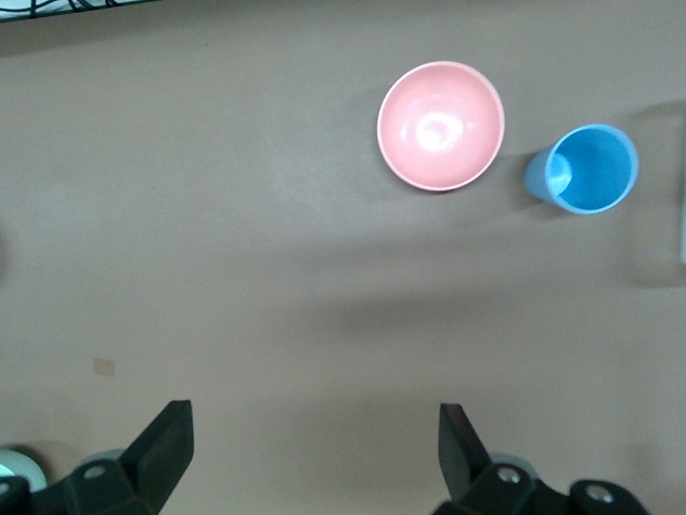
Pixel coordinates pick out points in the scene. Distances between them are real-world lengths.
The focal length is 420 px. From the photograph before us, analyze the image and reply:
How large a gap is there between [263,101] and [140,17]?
18.4 centimetres

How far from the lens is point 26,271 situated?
0.573 metres

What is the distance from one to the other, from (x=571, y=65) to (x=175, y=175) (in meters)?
0.501

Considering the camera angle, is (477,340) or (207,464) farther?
(207,464)

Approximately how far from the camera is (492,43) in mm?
489

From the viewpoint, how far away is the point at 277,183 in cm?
53.0

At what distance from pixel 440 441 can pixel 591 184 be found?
41.7cm

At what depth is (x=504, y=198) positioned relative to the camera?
1.677 feet

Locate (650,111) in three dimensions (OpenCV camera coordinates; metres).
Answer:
(0.362, -0.172, 0.485)

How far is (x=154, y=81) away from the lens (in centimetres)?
52.6

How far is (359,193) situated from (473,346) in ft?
0.801

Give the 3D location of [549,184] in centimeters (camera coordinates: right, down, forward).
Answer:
(20.8, -7.3, 41.8)

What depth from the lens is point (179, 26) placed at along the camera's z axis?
0.515 m

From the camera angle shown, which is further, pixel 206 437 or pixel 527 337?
pixel 206 437

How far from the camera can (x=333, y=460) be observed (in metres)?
0.574

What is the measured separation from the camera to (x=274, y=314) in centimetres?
55.3

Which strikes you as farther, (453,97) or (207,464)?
(207,464)

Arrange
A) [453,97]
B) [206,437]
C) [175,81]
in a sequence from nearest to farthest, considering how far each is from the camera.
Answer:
[453,97]
[175,81]
[206,437]

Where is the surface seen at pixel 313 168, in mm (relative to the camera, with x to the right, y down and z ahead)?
(-36, -111, 524)

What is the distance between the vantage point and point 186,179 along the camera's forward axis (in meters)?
0.539

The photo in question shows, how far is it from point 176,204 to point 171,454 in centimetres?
46.2

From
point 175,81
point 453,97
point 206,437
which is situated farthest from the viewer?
point 206,437

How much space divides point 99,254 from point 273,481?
0.394 m
